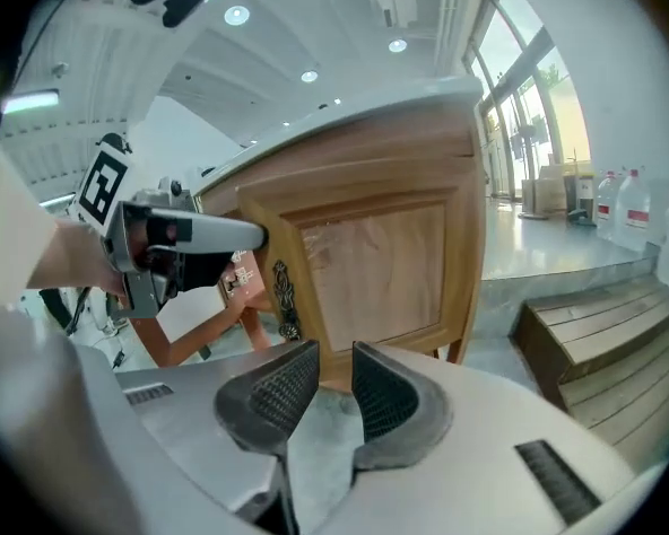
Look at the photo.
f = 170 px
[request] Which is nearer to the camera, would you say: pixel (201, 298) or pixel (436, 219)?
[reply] Pixel (436, 219).
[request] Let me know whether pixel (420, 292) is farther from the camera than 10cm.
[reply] Yes.
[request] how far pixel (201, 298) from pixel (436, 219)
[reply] 51.1cm.
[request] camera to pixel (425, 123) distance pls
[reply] 16.0cm.
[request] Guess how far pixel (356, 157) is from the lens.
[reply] 21.1cm.
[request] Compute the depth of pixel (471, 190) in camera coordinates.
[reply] 17.2cm.
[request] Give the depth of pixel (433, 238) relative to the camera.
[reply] 21.5cm.
